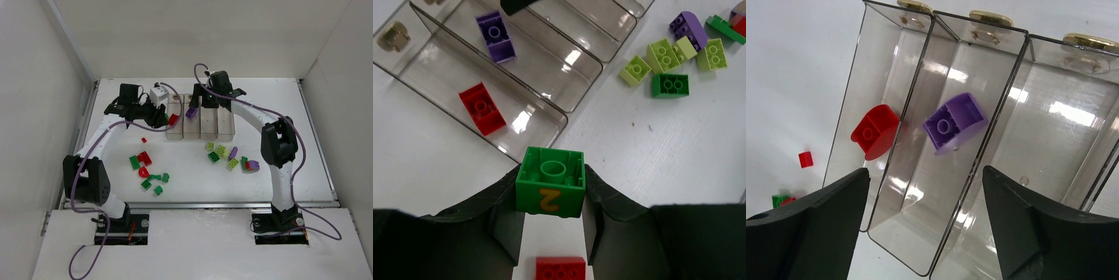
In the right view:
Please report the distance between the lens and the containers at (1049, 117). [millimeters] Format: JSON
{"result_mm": 211}
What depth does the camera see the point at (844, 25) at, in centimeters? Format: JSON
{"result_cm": 31.4}
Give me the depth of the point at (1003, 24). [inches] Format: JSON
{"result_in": 7.0}
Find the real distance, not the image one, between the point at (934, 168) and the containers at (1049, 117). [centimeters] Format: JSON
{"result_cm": 13.2}
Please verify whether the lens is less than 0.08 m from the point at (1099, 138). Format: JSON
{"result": false}
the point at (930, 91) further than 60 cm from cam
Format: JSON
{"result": false}
